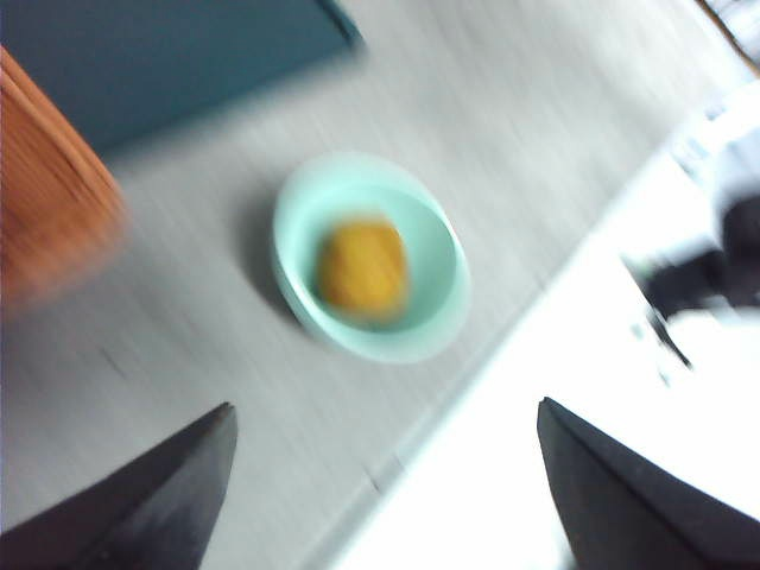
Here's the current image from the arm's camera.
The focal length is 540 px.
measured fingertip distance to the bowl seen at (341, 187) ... 25.2 cm.
